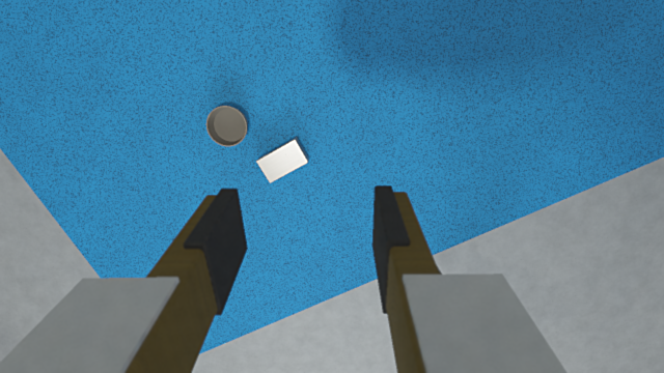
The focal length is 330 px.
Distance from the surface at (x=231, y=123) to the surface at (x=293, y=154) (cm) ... 9.3 cm
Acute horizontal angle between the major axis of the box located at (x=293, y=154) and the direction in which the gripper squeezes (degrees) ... 28°
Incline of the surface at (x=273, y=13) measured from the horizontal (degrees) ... 0°
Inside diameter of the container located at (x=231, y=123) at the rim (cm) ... 4.9 cm
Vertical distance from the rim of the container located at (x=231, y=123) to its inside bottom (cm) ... 1.7 cm
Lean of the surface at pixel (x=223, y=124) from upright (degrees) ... 90°
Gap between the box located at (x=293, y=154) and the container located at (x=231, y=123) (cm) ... 3.1 cm
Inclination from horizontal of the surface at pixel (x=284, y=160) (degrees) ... 0°
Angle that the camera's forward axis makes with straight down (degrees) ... 16°
